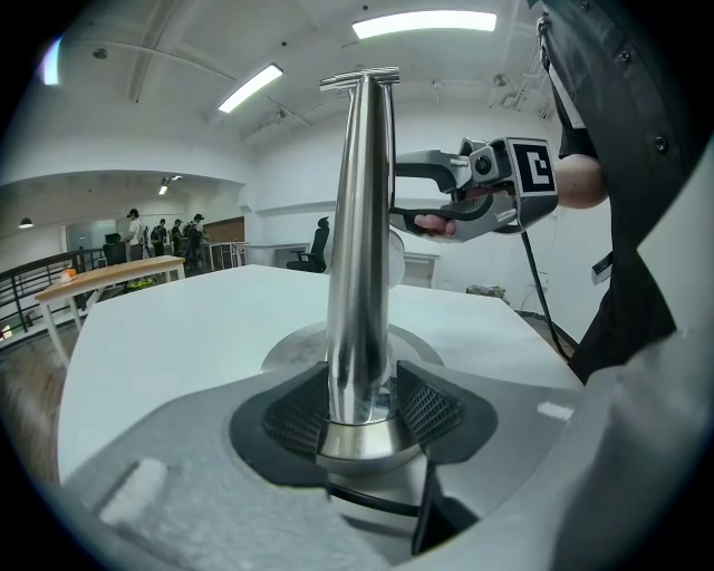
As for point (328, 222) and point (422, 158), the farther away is point (328, 222).
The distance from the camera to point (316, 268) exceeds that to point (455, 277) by 0.35 m.
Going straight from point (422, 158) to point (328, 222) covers 2.52 m.
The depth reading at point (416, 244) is 2.31 m.
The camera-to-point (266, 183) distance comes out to 2.99 m.
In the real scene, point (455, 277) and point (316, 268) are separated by 2.08 m, point to point.
